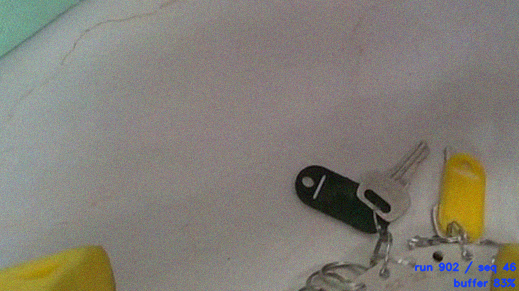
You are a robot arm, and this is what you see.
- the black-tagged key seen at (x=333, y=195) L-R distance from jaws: 0.6 inches right
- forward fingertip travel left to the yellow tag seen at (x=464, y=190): 4.9 inches
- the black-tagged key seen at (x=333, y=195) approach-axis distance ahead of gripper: 4.6 inches
